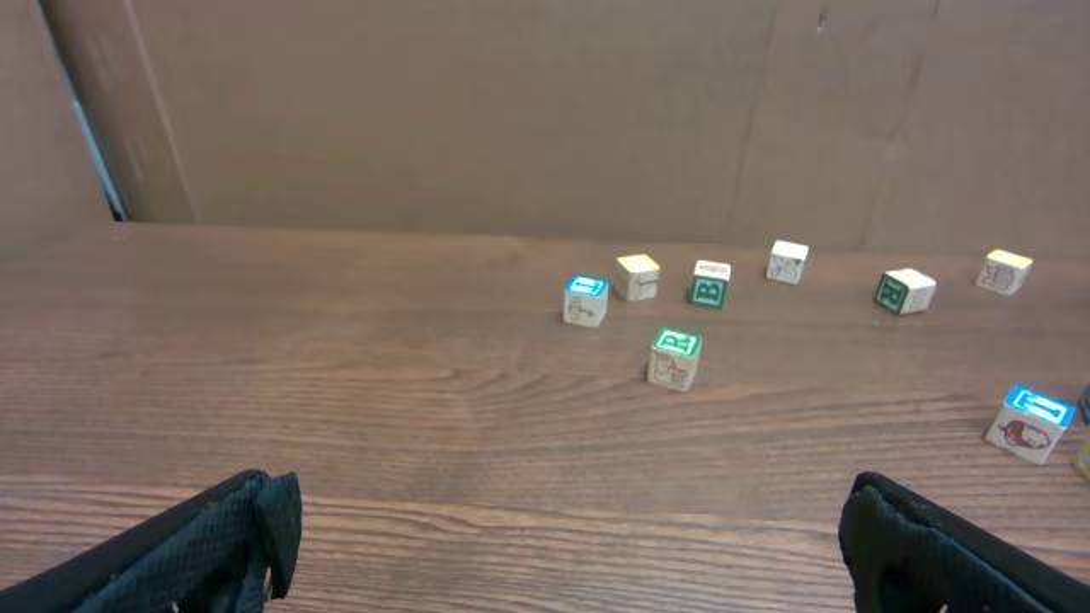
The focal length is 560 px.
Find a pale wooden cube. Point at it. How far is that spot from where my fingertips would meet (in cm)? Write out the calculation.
Where the fingertips would meet: at (541, 504), depth ≈ 9.5 cm
Pale wooden cube: at (1005, 271), depth ≈ 51.6 cm
Forward = object depth - fingertip depth = 51.6 - 9.5 = 42.1 cm
Right of the fingertips ≈ 43.3 cm
Down from the fingertips ≈ -6.9 cm
Straight-line distance = √(forward² + right² + down²) = √(42.1² + 43.3² + (-6.9)²) = 60.8 cm
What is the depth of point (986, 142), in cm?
54.9
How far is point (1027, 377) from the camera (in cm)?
41.0
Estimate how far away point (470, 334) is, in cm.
44.7
